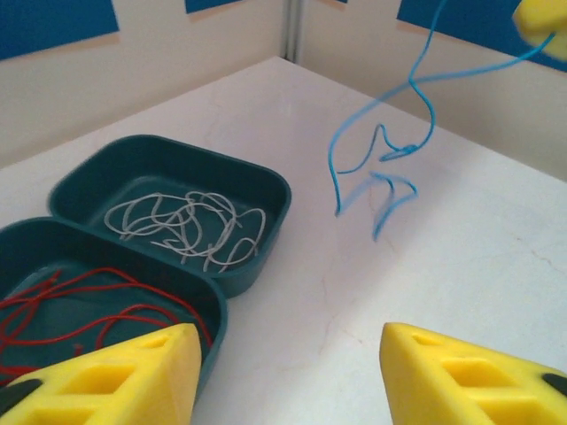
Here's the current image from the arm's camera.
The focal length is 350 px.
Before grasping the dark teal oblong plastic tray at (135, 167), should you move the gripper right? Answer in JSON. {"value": false}
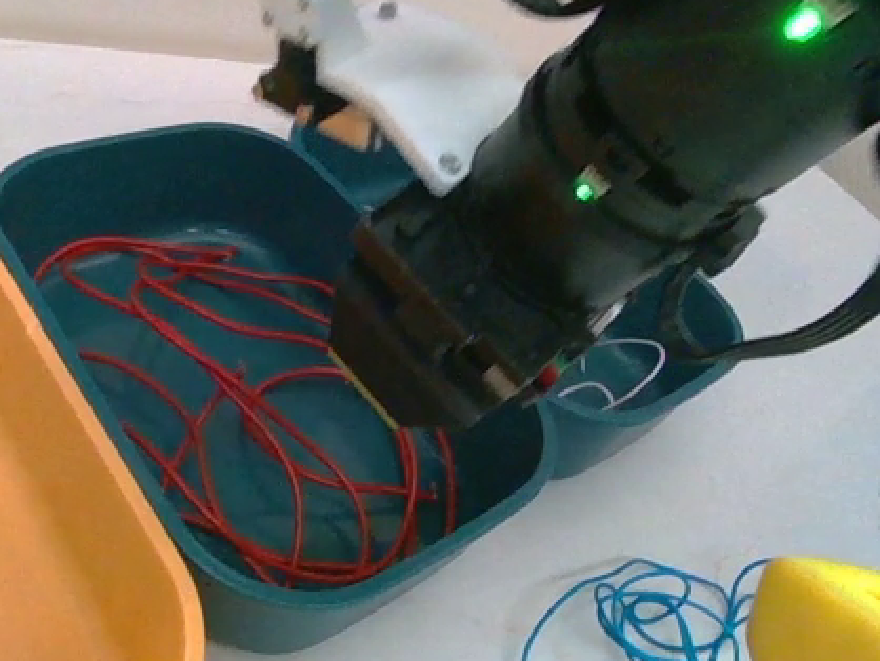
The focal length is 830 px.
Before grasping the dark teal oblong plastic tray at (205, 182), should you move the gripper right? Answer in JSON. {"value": false}
